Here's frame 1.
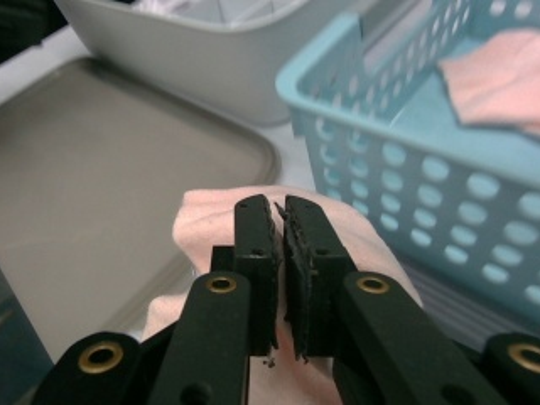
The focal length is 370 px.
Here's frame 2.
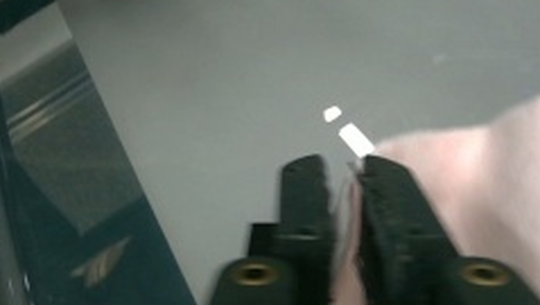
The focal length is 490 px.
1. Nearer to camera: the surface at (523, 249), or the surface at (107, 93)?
The surface at (523, 249)
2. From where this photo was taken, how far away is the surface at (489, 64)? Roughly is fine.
16 centimeters
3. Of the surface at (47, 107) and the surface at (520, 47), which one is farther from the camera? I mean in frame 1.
The surface at (47, 107)
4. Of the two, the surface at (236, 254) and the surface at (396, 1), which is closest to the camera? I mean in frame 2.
The surface at (236, 254)
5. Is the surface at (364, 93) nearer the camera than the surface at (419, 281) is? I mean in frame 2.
Nope
